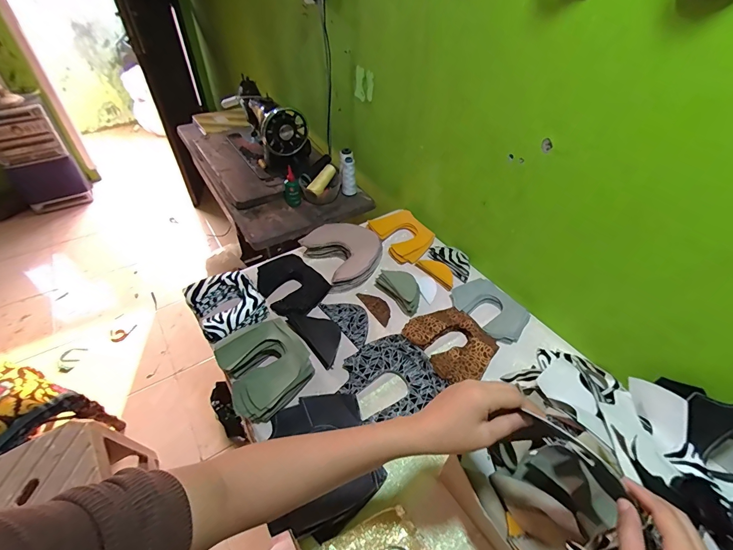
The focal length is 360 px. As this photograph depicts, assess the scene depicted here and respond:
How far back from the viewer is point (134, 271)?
73.20 inches

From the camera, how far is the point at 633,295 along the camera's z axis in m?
0.593

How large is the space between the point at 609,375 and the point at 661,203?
317 millimetres

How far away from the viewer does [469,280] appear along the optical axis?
82.9 centimetres

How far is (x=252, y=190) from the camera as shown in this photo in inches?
41.74

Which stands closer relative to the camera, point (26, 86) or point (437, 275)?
point (437, 275)

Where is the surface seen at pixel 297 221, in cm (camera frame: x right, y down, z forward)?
(-19.9, -15.6, 104.5)

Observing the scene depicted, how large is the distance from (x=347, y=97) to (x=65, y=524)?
42.30 inches

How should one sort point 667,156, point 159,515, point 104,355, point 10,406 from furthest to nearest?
point 104,355, point 10,406, point 667,156, point 159,515

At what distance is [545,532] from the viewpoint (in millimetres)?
449

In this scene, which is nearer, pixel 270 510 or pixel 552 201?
pixel 270 510

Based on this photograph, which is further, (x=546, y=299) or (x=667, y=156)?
(x=546, y=299)

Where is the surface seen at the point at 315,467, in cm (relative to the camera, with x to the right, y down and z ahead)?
(-4.8, 18.2, 34.2)

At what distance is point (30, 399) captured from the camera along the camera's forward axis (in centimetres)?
101.1

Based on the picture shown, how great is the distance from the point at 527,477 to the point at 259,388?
0.434 meters

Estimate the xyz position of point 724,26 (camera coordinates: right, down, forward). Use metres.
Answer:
(0.393, -0.272, 0.396)

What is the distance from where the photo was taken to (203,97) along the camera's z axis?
7.646 ft

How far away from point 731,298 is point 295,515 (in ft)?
2.179

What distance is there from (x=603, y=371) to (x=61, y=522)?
76.6 cm

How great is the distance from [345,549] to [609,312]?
1.857 ft

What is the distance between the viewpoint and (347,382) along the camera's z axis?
0.664m

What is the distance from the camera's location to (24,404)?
0.995 metres

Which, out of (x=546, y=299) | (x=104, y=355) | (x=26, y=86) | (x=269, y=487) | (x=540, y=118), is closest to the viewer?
(x=269, y=487)
